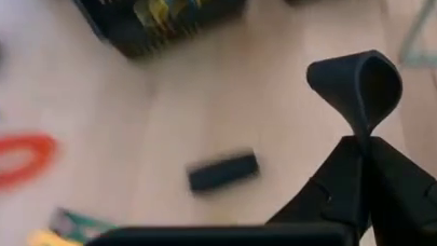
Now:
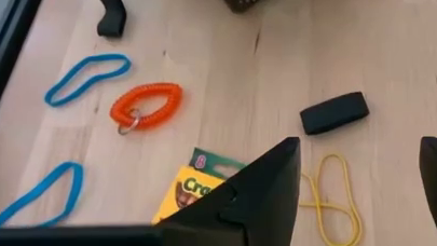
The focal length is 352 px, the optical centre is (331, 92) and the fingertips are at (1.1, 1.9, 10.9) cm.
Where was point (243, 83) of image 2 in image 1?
[128, 137]
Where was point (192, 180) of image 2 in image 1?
out of view
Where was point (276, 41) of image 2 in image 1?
[173, 92]
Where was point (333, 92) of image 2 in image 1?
[226, 149]
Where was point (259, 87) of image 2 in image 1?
[146, 141]
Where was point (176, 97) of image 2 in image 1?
[46, 151]
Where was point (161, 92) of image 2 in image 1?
[28, 145]
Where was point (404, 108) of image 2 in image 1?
[295, 168]
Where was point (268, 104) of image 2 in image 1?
[154, 158]
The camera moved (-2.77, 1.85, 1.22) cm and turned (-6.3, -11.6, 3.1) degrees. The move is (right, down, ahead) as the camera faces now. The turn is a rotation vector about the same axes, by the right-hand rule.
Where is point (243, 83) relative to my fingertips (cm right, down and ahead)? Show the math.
Match in image 1: (128, 137)
Lens distortion: small
Corrected for the turn = (128, 137) rotated by (6.3, 11.6, -3.1) degrees = (217, 104)
Shift in x = 217 - 243 = -26 px
Pixels from centre = 217 - 331 = -114 px
Depth = (focal length * move right - pixels from centre * move ahead) / shift = (352 * (-2.77) - (-114) * 1.22) / (-26) = (-975.04 - (-139.08)) / (-26) = -835.96 / (-26) = 32.2 cm
Right of the camera = (x - centre x) * depth / focal length = (243 - 331) * 32.2 / 352 = -8.1 cm
Down from the camera = (y - centre y) * depth / focal length = (83 - 92) * 32.2 / 352 = -0.8 cm
Offset = (right, down, depth) - fingertips = (-8.1, -0.8, 32.2) - (1.1, 1.9, 10.9) = (-9.2, -2.7, 21.3) cm
If I closed now, would that point be between the fingertips? no
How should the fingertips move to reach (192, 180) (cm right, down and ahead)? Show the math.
Match in image 1: out of view, so can't triangulate
Estimated depth ≈ 26.9 cm
Right of the camera = (x - centre x) * depth / focal length = (192 - 331) * 26.9 / 352 = -10.6 cm
Down from the camera = (y - centre y) * depth / focal length = (180 - 92) * 26.9 / 352 = 6.7 cm
Offset = (right, down, depth) - fingertips = (-10.6, 6.7, 26.9) - (1.1, 1.9, 10.9) = (-11.7, 4.8, 16.0) cm
If I closed now, would that point be between the fingertips? no
